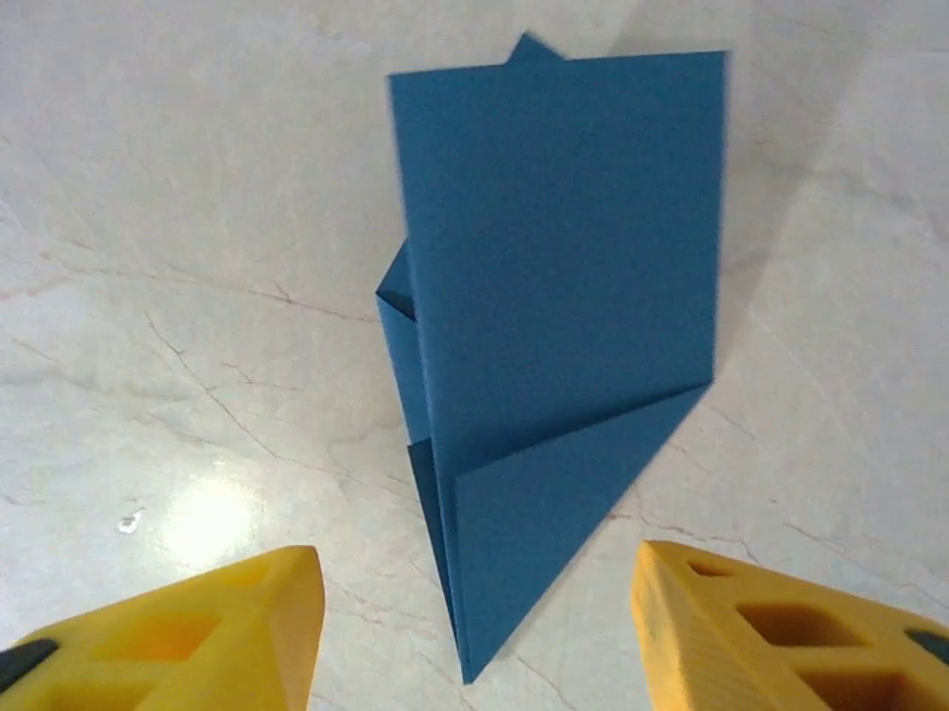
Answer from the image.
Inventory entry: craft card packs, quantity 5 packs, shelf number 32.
How long is the dark-blue paper at (556,267) please, in centimetres?
Answer: Around 16.5 cm, longest side.
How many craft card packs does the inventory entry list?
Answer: The entry lists 5 packs of craft card.
What's the depth of the object at (165,296) in this frame, in centimetres?
Answer: The depth is 18.2 cm.
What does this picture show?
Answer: A folded blue sheet that looks like paper lies on a pale, veined surface, with two yellow gripper fingers at the bottom corners.
What distance separates the dark-blue paper at (556,267) from the camera, in centimetres?
Answer: Around 15.9 cm.
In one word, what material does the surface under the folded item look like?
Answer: Marble
For a two-finger grasp, how wide is the dark-blue paper at (556,267), in centimetres?
Answer: I'd put it at 10.4 cm.
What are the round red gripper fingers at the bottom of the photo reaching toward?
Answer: The gripper fingers are yellow and angular rather than round and red, and they point toward a folded blue item.
